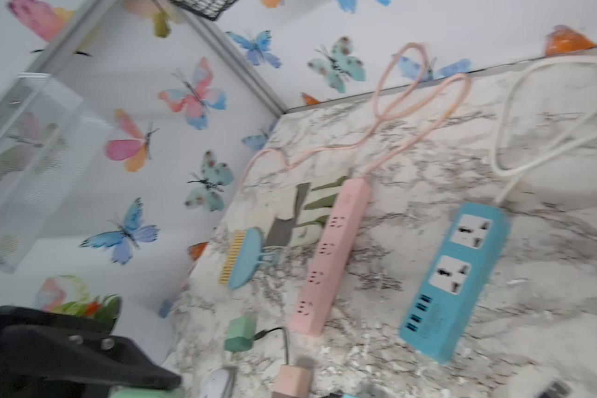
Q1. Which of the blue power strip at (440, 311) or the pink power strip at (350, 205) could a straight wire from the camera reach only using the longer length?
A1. the pink power strip

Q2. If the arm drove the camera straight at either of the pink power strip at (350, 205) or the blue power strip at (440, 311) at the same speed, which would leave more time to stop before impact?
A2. the pink power strip

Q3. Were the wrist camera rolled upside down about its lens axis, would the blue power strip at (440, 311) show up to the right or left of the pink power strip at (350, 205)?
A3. left

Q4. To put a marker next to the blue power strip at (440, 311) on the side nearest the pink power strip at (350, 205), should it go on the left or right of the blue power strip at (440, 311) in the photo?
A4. left

